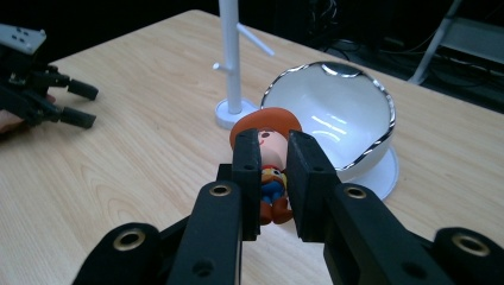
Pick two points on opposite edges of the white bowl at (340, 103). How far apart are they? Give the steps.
Real span: about 12.8 cm
Edge pixels: (292, 69), (384, 153)
Span in pixels = sqrt((384 - 292)^2 + (153 - 69)^2) = 125 px
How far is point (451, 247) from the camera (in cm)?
5.5
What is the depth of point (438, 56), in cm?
172.1
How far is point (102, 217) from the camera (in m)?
0.280
